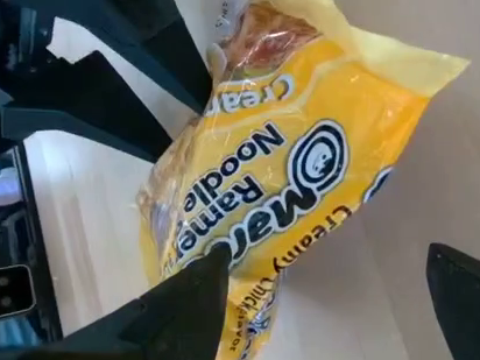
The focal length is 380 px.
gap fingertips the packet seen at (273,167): 0.034 m.
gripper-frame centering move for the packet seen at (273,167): Left 0.015 m, up 0.027 m.
